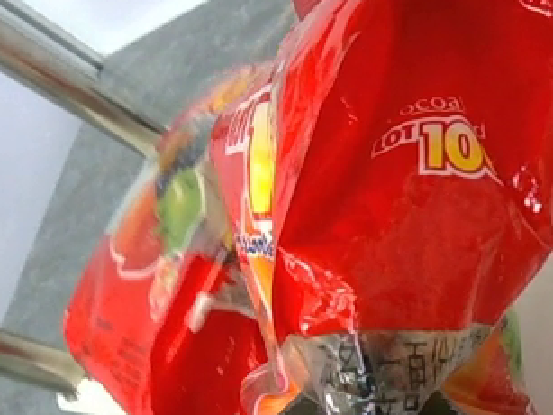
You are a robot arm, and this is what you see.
Q1. Guess how far point [78, 157] is from the lens. I need it in cm.
A1. 79.3

Q2. If you measured from the camera, how much farther would point [96, 217] be than point [505, 293], in cm?
A2. 59.4

Q3. Point [193, 17] is how far from the camera, in cm?
A3. 74.7

